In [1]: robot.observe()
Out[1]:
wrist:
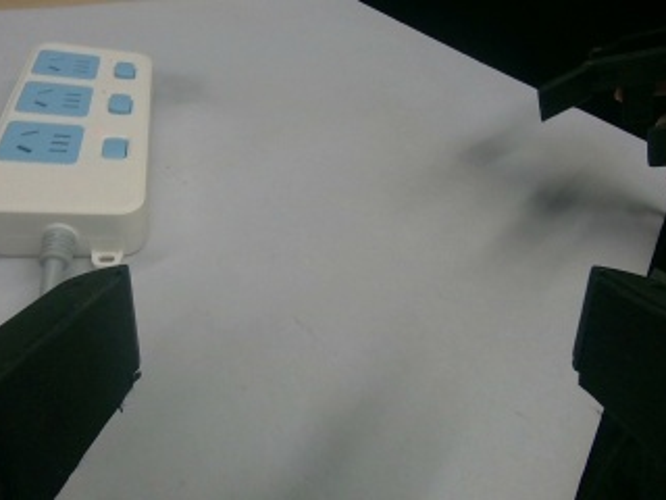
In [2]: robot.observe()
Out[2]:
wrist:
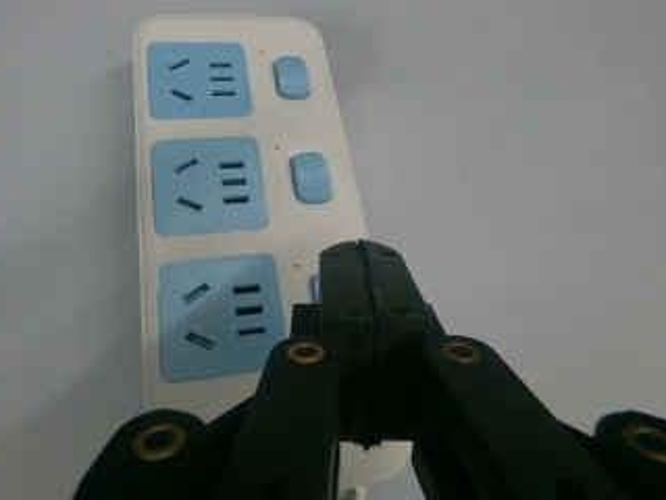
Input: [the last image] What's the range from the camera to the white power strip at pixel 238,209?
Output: Around 138mm
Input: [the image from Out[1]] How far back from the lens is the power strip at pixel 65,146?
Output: Around 211mm
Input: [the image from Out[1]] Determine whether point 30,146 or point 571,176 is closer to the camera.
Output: Point 30,146
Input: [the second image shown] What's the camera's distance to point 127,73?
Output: Around 183mm
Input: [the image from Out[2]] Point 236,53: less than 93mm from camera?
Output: No
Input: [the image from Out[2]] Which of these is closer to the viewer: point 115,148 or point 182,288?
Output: Point 182,288
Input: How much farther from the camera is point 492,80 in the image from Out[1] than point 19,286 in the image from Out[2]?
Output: 390mm
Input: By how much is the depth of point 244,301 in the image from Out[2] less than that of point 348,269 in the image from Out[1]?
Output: 117mm
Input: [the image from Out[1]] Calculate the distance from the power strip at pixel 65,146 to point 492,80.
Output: Around 474mm
